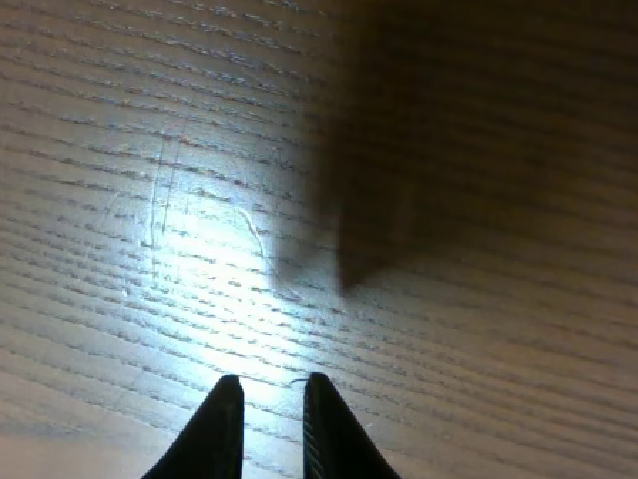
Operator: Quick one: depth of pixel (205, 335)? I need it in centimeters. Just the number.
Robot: 12.0
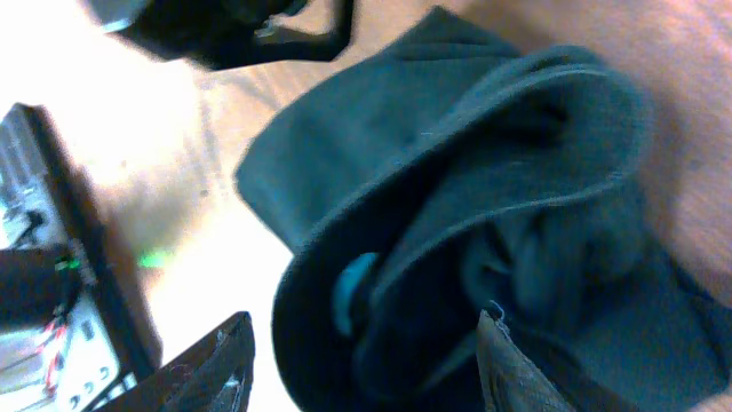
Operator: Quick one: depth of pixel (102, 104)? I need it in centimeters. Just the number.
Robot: 34.4
